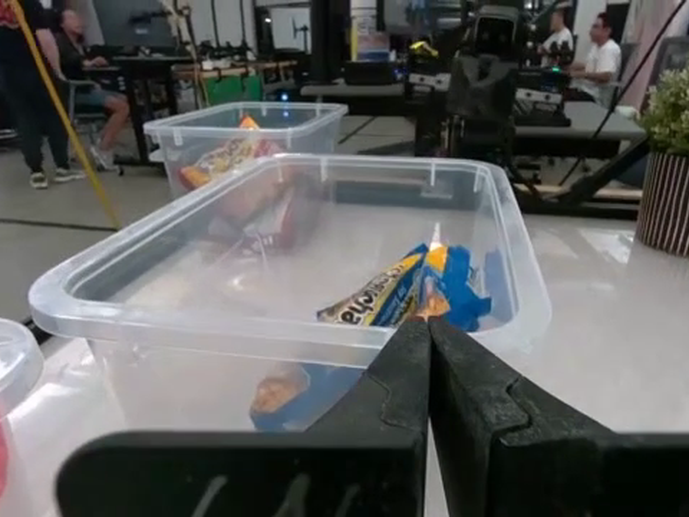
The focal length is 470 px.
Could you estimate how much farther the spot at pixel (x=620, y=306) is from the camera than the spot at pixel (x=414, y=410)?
Roughly 362 mm farther from the camera.

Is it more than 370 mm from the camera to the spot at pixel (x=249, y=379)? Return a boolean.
False

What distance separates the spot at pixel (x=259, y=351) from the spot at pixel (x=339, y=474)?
Estimated: 110 mm.

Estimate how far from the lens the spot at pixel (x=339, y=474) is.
Depth: 35 mm.

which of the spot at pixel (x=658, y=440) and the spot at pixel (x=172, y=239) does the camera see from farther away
That's the spot at pixel (x=172, y=239).

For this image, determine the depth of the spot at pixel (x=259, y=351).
About 142 mm from the camera.

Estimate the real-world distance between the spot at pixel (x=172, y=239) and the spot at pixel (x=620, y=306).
Roughly 401 mm in a straight line.

